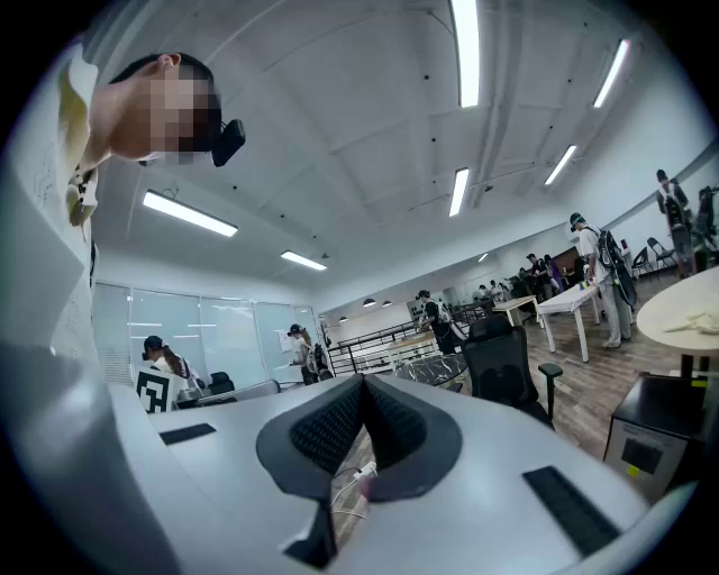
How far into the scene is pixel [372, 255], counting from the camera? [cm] 534.0 cm
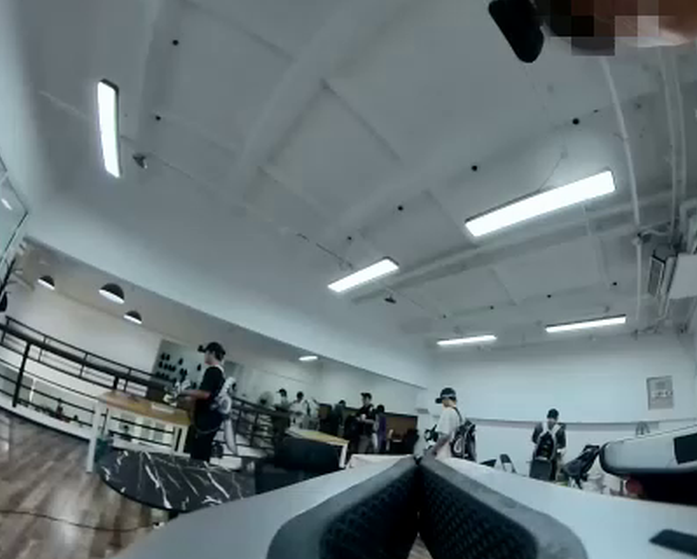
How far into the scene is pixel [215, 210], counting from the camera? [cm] 477.9 cm
